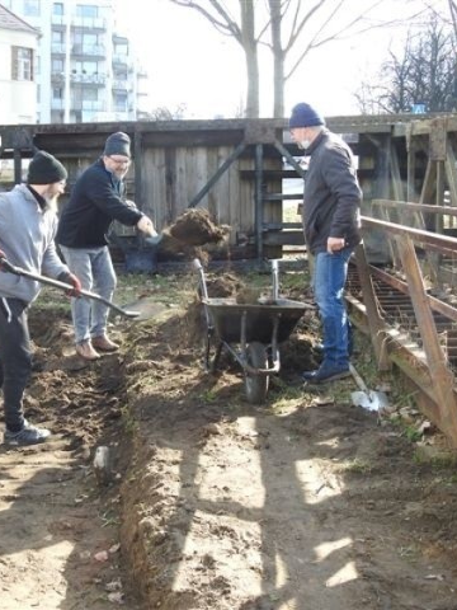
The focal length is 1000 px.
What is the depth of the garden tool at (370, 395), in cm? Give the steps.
Edge pixels: (349, 369), (388, 406)
Real size parallel to the image plane ≈ 38.6 cm
Apparent size = √((388 − 349)² + (406 − 369)²) = 54 px
Depth = focal length × real size ÷ apparent size = 1000 × 38.6 ÷ 54 = 714.8 cm
